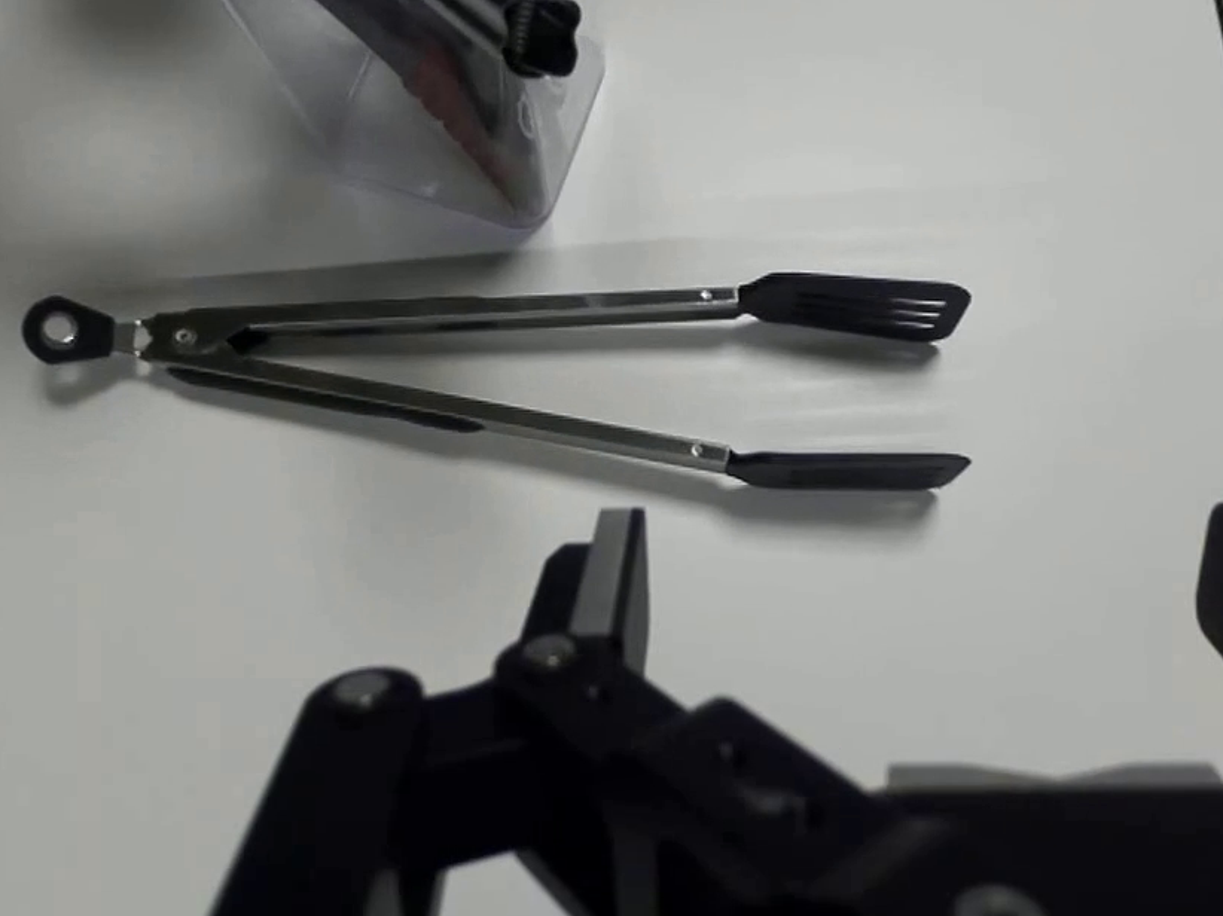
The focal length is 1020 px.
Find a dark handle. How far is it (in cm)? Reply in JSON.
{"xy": [774, 470], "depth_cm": 38.5}
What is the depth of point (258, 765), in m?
0.362
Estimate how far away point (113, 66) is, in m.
0.424
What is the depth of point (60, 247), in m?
0.403
